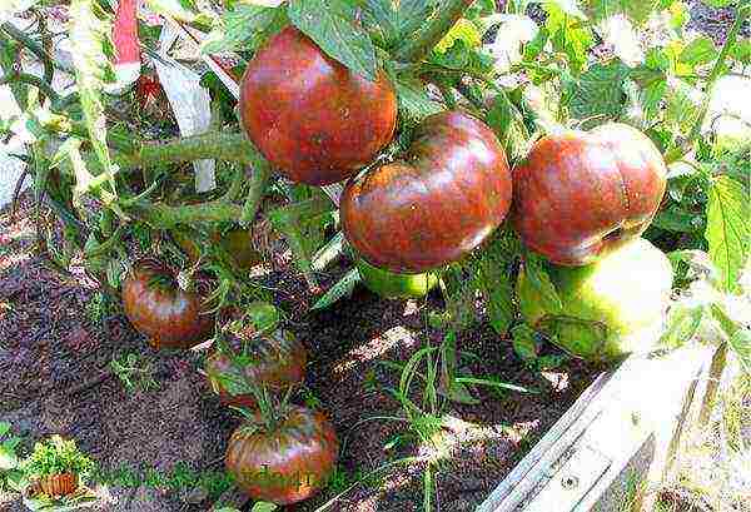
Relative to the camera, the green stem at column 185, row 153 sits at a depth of 89.7 centimetres.
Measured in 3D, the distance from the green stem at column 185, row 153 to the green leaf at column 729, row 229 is 35.3 centimetres.
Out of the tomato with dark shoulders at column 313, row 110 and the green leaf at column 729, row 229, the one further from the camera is the green leaf.
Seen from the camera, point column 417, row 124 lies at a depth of 78.5 centimetres.
